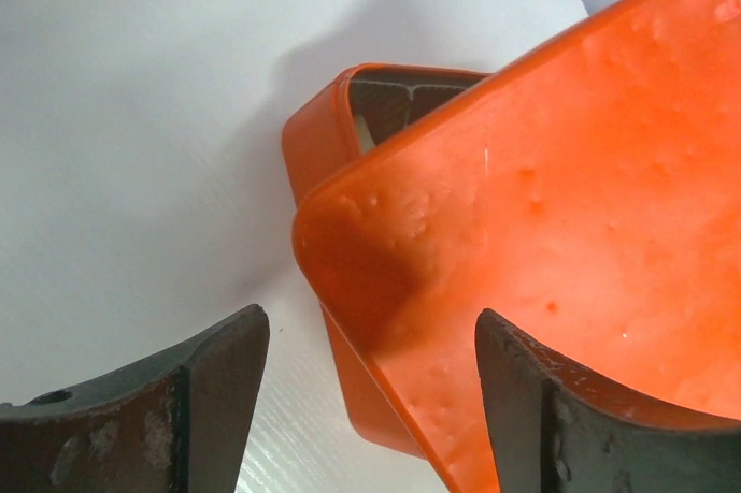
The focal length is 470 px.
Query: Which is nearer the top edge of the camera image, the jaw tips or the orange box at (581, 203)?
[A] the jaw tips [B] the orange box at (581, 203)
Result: B
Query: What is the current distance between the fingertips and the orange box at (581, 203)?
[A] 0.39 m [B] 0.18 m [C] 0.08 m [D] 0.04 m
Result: C
